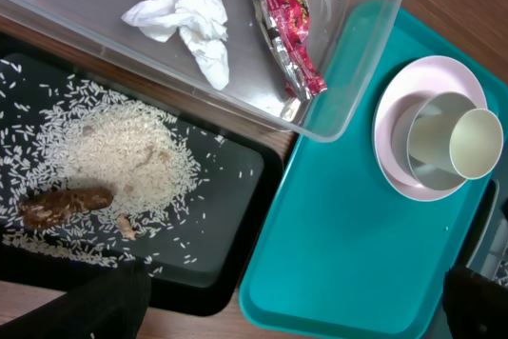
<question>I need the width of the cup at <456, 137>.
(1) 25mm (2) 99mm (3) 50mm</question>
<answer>2</answer>
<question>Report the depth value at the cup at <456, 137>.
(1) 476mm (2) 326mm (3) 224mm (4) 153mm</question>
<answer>2</answer>
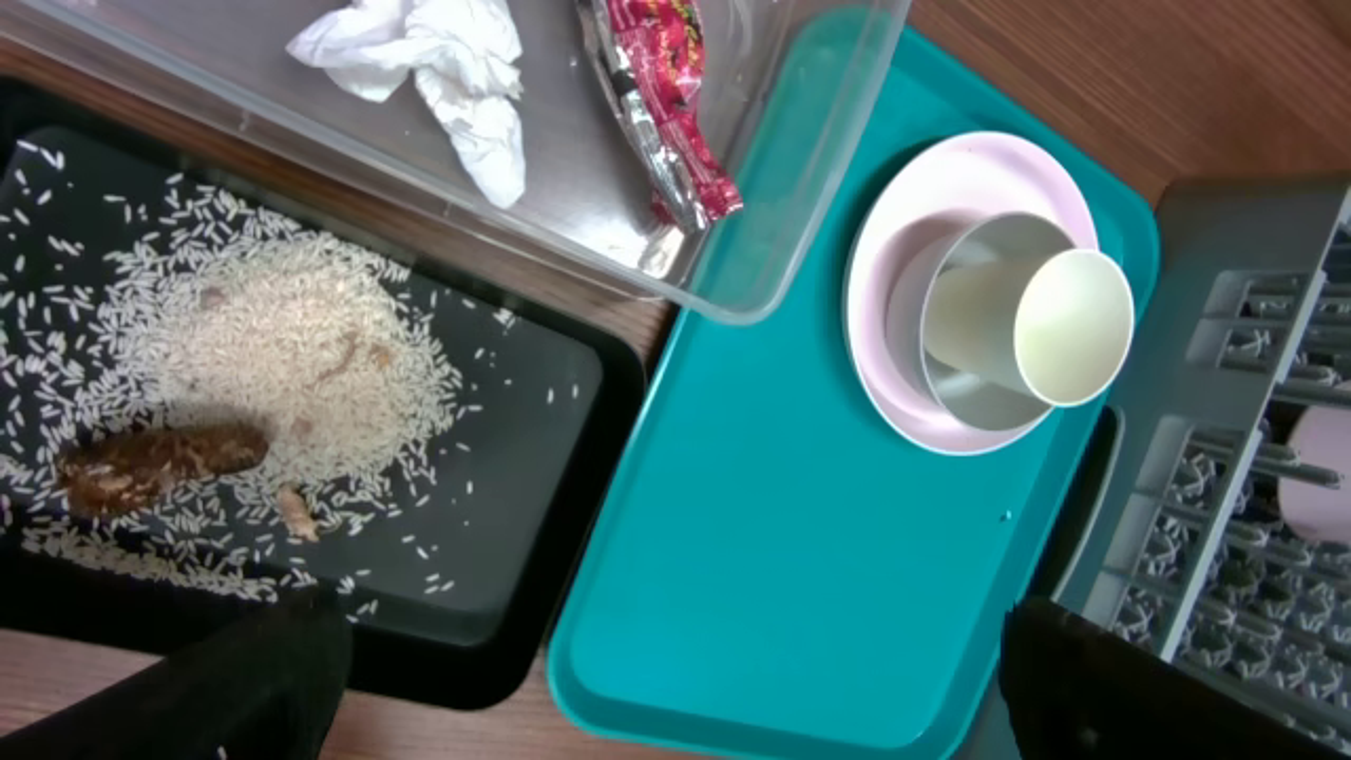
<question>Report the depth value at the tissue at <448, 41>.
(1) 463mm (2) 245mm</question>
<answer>2</answer>
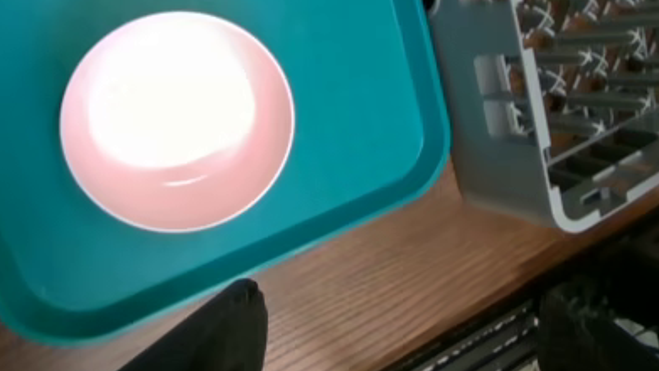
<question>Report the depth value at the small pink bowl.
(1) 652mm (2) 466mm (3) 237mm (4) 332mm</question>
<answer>4</answer>
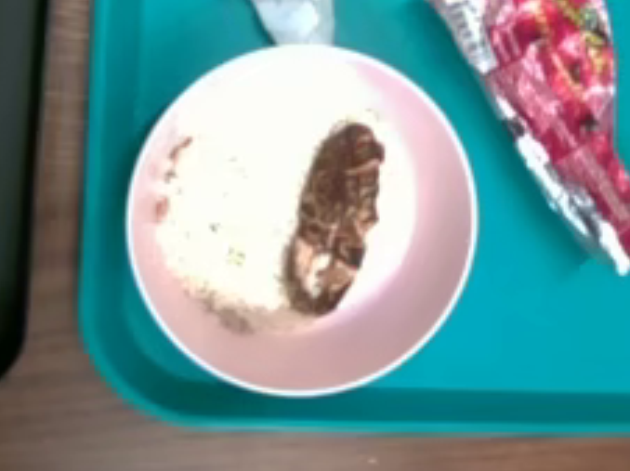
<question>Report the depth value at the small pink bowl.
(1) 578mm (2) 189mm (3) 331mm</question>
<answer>3</answer>
